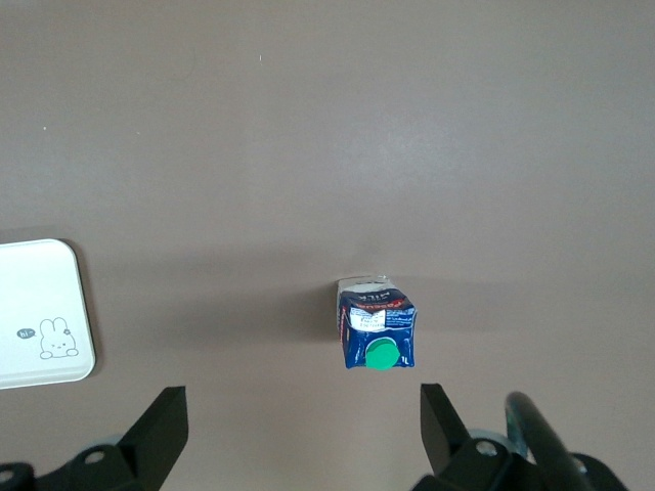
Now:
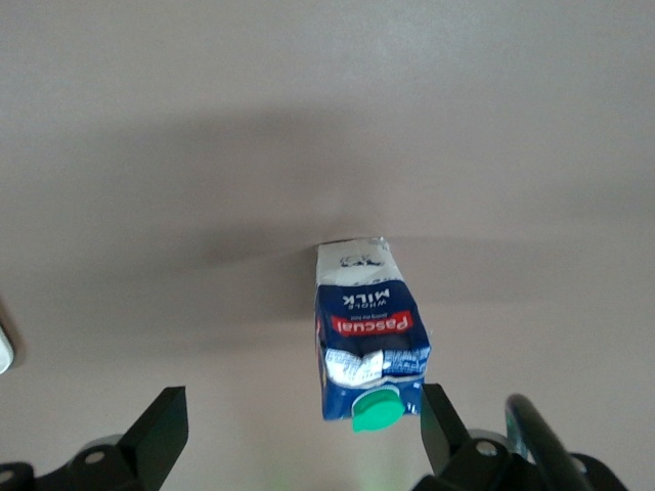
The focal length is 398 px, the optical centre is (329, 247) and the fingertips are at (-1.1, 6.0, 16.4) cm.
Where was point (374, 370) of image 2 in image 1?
[380, 321]
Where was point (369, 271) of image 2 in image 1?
[376, 286]
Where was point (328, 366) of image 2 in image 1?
[351, 319]
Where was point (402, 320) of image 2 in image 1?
[398, 303]
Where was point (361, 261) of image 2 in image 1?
[370, 282]
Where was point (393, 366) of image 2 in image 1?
[392, 320]
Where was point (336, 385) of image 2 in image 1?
[356, 330]
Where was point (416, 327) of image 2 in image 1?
[406, 304]
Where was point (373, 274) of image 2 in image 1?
[378, 287]
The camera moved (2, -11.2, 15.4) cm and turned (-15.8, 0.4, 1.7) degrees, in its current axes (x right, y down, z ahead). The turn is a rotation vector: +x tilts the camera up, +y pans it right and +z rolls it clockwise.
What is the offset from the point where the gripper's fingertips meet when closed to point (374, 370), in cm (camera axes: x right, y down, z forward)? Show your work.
Match in image 1: (380, 321)
Lens distortion: small
Without the rotation = (380, 321) rotated by (15.8, -0.4, -1.7) degrees = (377, 209)
Parallax in y = 209 - 370 = -161 px
Pixels from centre = 209 - 247 = -38 px
Depth = (focal length * move down - pixels from centre * move ahead) / parallax = (398 * (-11.2) - (-38) * 15.4) / (-161) = (-4457.6 - (-585.2)) / (-161) = -3872.4 / (-161) = 24.1 cm
Right of the camera = (x - centre x) * depth / focal length = (374 - 329) * 24.1 / 398 = 2.7 cm
Down from the camera = (y - centre y) * depth / focal length = (370 - 247) * 24.1 / 398 = 7.4 cm
Offset = (right, down, depth) - fingertips = (2.7, 7.4, 24.1) - (-1.1, 6.0, 16.4) = (3.8, 1.4, 7.7) cm
Between the fingers? no
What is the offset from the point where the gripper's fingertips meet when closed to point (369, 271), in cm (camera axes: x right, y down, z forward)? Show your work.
Match in image 1: (376, 286)
Lens distortion: small
Without the rotation = (376, 286) rotated by (15.8, -0.4, -1.7) degrees = (373, 174)
Parallax in y = 174 - 271 = -97 px
Pixels from centre = 174 - 247 = -73 px
Depth = (focal length * move down - pixels from centre * move ahead) / parallax = (398 * (-11.2) - (-73) * 15.4) / (-97) = (-4457.6 - (-1124.2)) / (-97) = -3333.4 / (-97) = 34.4 cm
Right of the camera = (x - centre x) * depth / focal length = (369 - 329) * 34.4 / 398 = 3.5 cm
Down from the camera = (y - centre y) * depth / focal length = (271 - 247) * 34.4 / 398 = 2.1 cm
Offset = (right, down, depth) - fingertips = (3.5, 2.1, 34.4) - (-1.1, 6.0, 16.4) = (4.6, -3.9, 18.0) cm
Between the fingers? no
